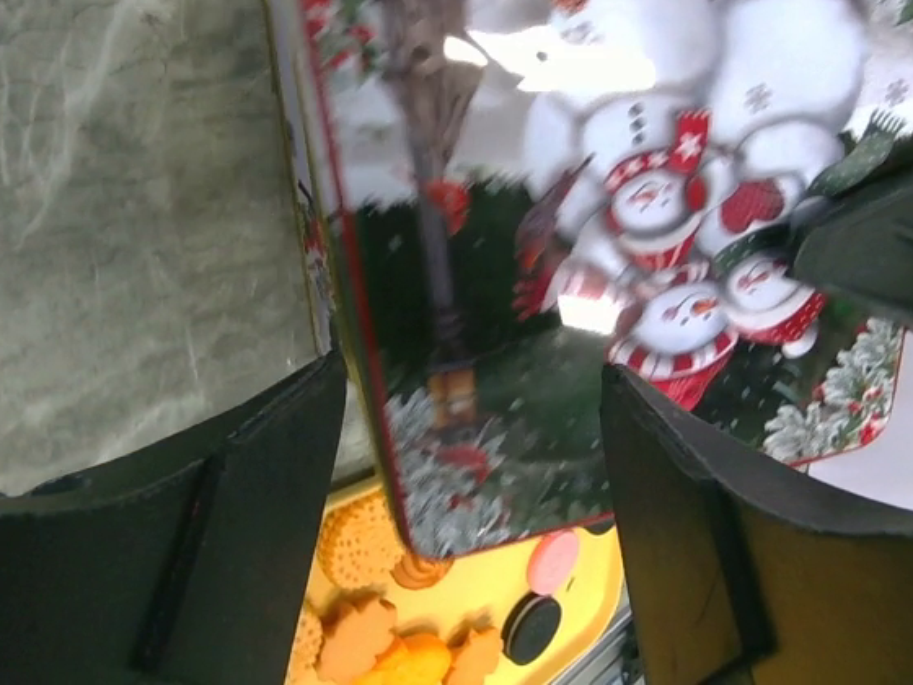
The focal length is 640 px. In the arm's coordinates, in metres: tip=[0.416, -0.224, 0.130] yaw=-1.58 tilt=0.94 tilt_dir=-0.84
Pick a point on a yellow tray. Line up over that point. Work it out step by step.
Yellow tray: pixel (486, 583)
Where the gripper would land: (421, 351)
Gap right in the image ≈ 0.119 m
Gap up in the image ≈ -0.209 m
Image right, in the arm's axes = (cos(yaw), sin(yaw)) = (cos(-1.58), sin(-1.58)) = (-0.009, -1.000)
Image up, in the arm's axes = (-sin(yaw), cos(yaw)) = (1.000, -0.009)
Move = gap right · image right + gap up · image up = 0.119 · (-0.009, -1.000) + (-0.209) · (1.000, -0.009) = (-0.210, -0.117) m
Target = tip + move = (0.416, -0.224) + (-0.210, -0.117) = (0.206, -0.341) m
Length of the move = √((-0.210)² + (-0.117)²) = 0.240 m
Lined up before moving (within 0.02 m)? 0.240 ≥ 0.02, so no
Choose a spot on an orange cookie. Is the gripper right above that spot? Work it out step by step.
Orange cookie: pixel (359, 545)
Where the gripper would land: (421, 351)
Gap right in the image ≈ 0.029 m (measured in the arm's xy plane; from this camera angle, the point appears left of the landing spot)
Gap up in the image ≈ -0.125 m
Image right, in the arm's axes = (cos(yaw), sin(yaw)) = (cos(-1.58), sin(-1.58)) = (-0.009, -1.000)
Image up, in the arm's axes = (-sin(yaw), cos(yaw)) = (1.000, -0.009)
Move = gap right · image right + gap up · image up = 0.029 · (-0.009, -1.000) + (-0.125) · (1.000, -0.009) = (-0.125, -0.028) m
Target = tip + move = (0.416, -0.224) + (-0.125, -0.028) = (0.291, -0.252) m
Length of the move = √((-0.125)² + (-0.028)²) = 0.128 m
Lined up (within 0.02 m)? 0.128 ≥ 0.02, so no
